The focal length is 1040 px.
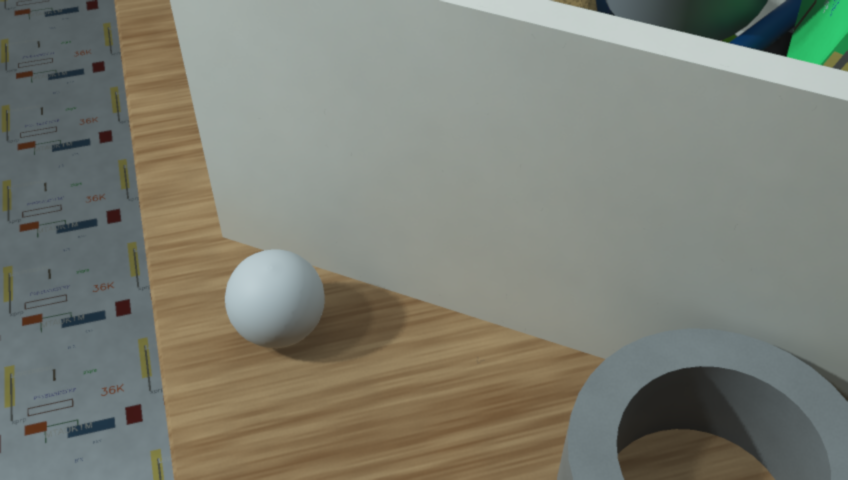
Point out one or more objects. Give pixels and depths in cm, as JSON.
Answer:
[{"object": "ball", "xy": [274, 298], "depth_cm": 42.9}]

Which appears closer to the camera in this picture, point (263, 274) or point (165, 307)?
point (263, 274)

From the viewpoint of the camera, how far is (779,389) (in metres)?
0.391

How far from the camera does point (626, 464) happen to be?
1.390ft

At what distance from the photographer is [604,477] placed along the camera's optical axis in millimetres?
367

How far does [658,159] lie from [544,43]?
59 millimetres

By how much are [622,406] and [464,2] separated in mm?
159

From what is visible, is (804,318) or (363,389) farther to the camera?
(363,389)

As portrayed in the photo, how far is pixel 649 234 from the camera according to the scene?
38.9 centimetres

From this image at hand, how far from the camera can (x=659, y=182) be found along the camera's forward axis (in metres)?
0.368

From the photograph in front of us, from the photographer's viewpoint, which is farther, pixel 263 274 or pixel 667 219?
pixel 263 274

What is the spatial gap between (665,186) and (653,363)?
0.239 ft

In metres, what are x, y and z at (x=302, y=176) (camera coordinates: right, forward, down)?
(-0.052, 0.443, -0.027)

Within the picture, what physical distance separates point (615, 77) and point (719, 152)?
0.144 feet

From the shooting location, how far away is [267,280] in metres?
0.431

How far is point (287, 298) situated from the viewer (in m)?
0.430

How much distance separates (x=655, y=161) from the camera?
0.361 metres

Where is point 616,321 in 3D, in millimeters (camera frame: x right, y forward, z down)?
(81, 435, 34)
